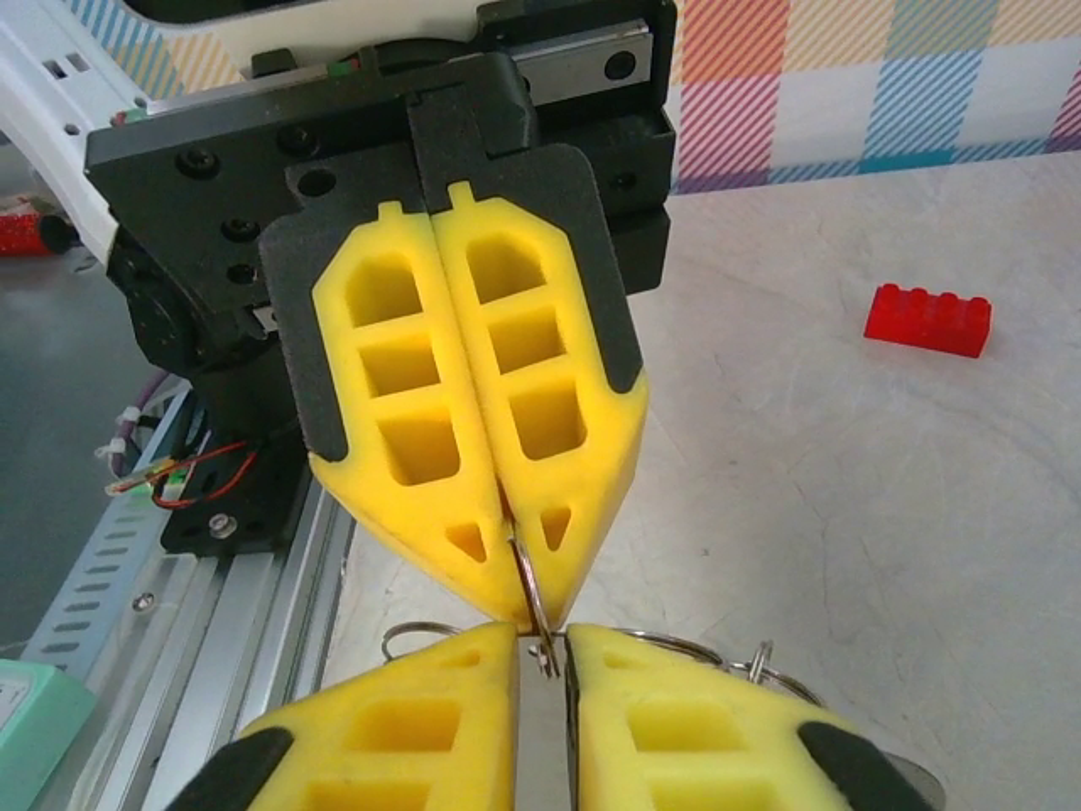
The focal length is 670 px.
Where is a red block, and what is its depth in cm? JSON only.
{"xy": [943, 321], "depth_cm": 38.8}
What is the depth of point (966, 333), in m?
0.383
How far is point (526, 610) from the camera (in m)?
0.095
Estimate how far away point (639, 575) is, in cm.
30.8
